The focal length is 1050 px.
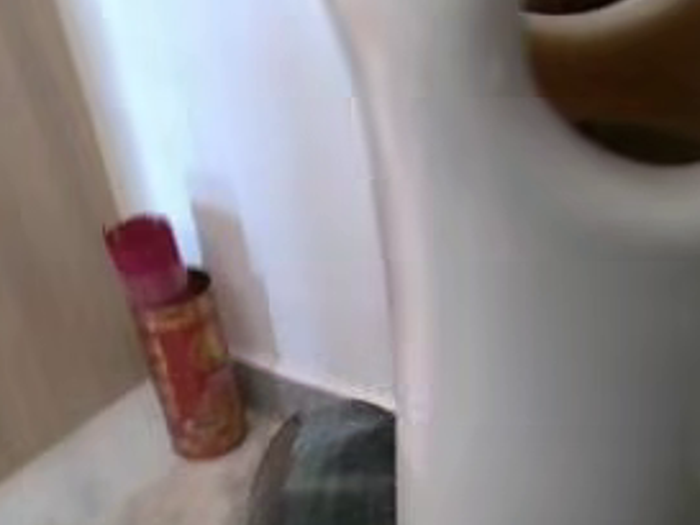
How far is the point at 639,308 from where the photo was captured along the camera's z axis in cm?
5.4

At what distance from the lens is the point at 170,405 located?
1268mm

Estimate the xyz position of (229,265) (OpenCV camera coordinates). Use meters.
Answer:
(-0.142, 0.005, 1.275)

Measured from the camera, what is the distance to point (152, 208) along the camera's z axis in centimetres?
131.9

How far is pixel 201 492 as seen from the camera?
125.4cm

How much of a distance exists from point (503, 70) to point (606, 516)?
0.024 m

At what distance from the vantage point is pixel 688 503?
5.7 cm

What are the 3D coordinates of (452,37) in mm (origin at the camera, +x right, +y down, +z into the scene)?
(5, -11, 52)

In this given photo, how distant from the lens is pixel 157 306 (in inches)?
47.13

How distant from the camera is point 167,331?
120.8cm

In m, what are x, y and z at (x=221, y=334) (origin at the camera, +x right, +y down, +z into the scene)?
(-0.151, 0.087, 1.260)

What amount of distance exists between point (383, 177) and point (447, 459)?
16mm

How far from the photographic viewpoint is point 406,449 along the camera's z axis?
0.061 metres

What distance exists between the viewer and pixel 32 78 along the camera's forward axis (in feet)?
4.017

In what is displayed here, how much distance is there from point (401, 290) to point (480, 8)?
0.015 meters
